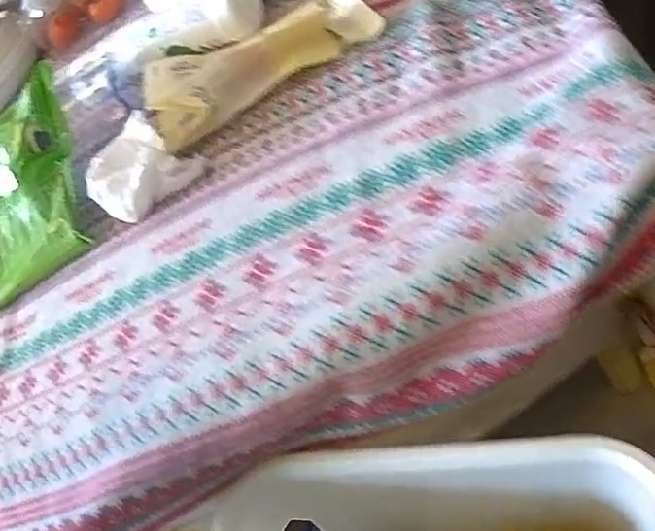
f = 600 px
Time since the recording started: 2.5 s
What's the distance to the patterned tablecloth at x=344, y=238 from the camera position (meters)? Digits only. 0.270
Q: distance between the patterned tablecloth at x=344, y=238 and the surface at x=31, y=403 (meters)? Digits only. 0.210
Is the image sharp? No, the image is somewhat blurry and soft in detail.
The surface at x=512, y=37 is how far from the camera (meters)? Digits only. 0.299
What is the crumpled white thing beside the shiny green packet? Looks like crumpled tissue or paper
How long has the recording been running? 2.5 seconds
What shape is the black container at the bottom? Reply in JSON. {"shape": "rectangular with rounded corners", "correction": "the container is white, not black"}
